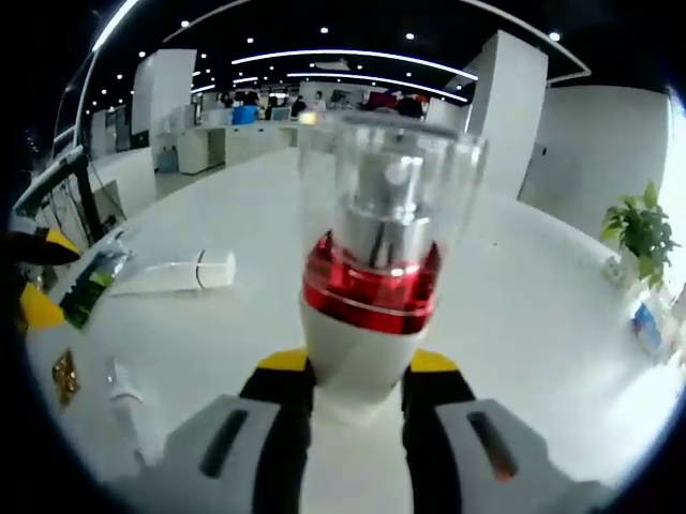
[request] Which of the surface at (185, 144) and the surface at (461, 347) is at the greater distance from the camera?
[reply] The surface at (185, 144).
[request] If you measured from the camera, would the surface at (518, 207) or the surface at (515, 267) be closer?
[reply] The surface at (515, 267).
[request] Pick the nearer of the surface at (190, 130) and the surface at (197, 398).
[reply] The surface at (197, 398).
[request] what depth is the surface at (292, 354) at
[reply] 95 mm.
[request] Tell me how far it is between the surface at (515, 267) and the surface at (190, 130).
[reply] 3762 mm.
